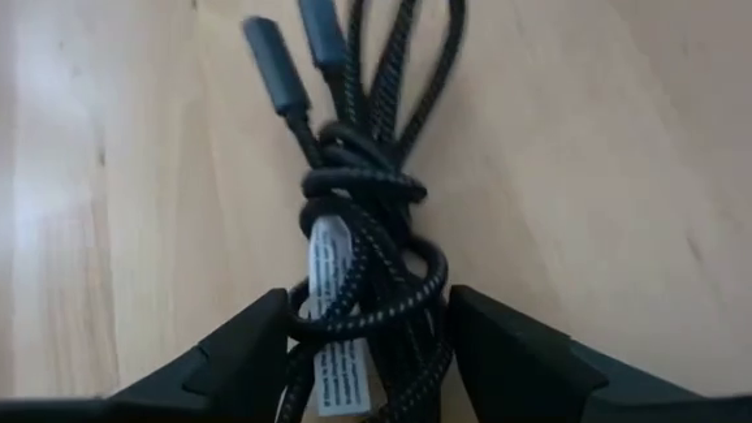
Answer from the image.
Query: What's the hand-relative offset to the white tag?
Result: 0.9 centimetres left, 1.0 centimetres down, 1.5 centimetres back.
